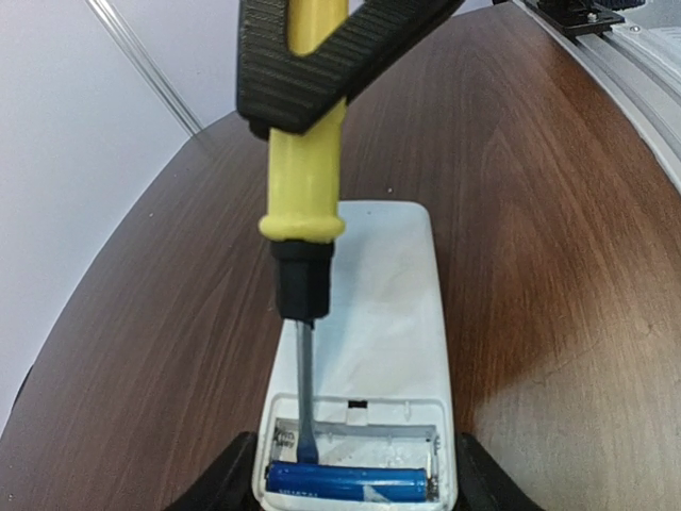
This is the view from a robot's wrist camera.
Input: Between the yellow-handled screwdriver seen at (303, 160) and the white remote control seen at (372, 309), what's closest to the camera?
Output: The yellow-handled screwdriver is closer to the camera.
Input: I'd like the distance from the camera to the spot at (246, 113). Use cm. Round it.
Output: The camera is 7 cm from the spot at (246, 113).
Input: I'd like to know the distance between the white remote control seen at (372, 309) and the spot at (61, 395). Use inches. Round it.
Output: Close to 14 in.
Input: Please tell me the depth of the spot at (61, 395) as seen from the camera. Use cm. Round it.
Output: Maybe 27 cm.
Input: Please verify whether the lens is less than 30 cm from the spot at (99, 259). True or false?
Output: False
